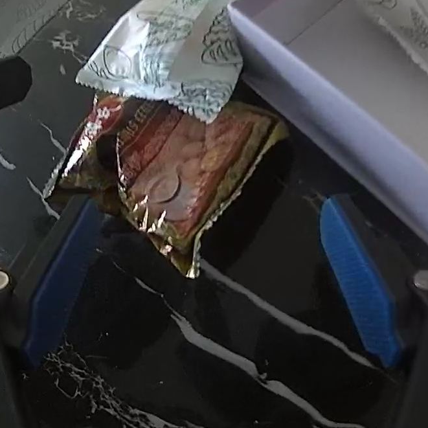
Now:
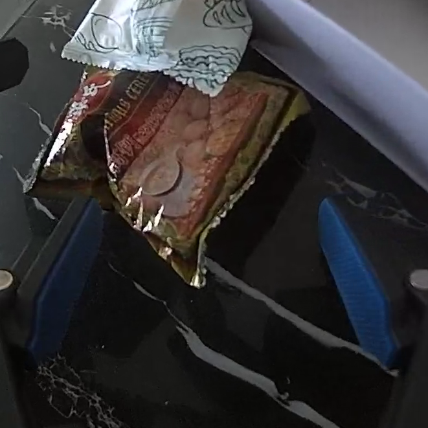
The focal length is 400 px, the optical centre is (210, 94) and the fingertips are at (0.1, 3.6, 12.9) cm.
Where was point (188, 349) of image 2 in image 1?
[182, 336]
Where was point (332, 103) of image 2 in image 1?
[308, 131]
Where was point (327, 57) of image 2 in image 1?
[305, 95]
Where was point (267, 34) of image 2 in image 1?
[254, 70]
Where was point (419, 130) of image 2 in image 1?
[380, 161]
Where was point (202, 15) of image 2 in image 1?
[201, 53]
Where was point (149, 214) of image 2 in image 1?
[153, 218]
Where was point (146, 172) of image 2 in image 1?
[150, 183]
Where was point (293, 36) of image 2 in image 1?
[277, 74]
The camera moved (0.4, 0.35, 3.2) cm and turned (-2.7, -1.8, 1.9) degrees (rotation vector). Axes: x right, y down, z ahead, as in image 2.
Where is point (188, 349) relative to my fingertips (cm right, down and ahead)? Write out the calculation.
Same point in image 1: (182, 336)
Lens distortion: large, but it has little effect on this depth
With the camera's turn undone = (182, 336) rotated by (2.7, 1.8, -1.9) degrees = (203, 311)
Parallax in y = 311 − 349 = -38 px
Pixels from centre = 311 − 94 = 217 px
Depth = (focal length × move down − pixels from centre × move ahead) ÷ parallax = (400 × 0.35 − 217 × 3.2) ÷ (-38) = (140 − 694.4) ÷ (-38) = -554.4 ÷ (-38) = 14.6 cm
Right of the camera ≈ -0.9 cm
Down from the camera ≈ 11.0 cm
Offset = (right, down, depth) − fingertips = (-0.9, 11.0, 14.6) − (0.1, 3.6, 12.9) = (-1.0, 7.4, 1.7) cm
Between the fingers? no
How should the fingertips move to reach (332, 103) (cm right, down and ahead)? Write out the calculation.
Same point in image 1: (308, 131)
Lens distortion: too large to triangulate
Depth by eye ≈ 17.0 cm
Right of the camera ≈ 5.4 cm
Down from the camera ≈ 0.4 cm
Offset = (right, down, depth) − fingertips = (5.4, 0.4, 17.0) − (0.1, 3.6, 12.9) = (5.3, -3.2, 4.1) cm
Between the fingers? no
